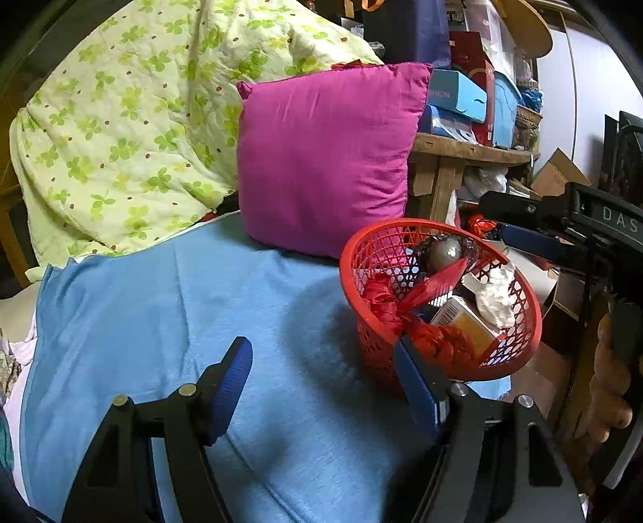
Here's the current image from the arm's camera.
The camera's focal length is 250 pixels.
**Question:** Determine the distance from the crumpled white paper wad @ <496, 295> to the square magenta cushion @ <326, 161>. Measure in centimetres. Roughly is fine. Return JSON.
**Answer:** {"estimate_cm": 30}

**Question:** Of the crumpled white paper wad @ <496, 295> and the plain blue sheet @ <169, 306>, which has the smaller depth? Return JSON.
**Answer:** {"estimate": "crumpled white paper wad"}

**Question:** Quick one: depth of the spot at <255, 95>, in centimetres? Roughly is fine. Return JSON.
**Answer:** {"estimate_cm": 38}

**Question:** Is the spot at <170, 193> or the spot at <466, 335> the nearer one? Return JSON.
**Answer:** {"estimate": "spot at <466, 335>"}

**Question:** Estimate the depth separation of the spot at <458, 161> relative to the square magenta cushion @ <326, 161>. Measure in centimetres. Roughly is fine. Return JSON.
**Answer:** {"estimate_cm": 20}

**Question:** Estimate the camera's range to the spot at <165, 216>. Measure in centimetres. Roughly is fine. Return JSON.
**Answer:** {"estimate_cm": 72}

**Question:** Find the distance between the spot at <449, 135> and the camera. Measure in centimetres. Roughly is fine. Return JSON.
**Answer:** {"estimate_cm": 46}

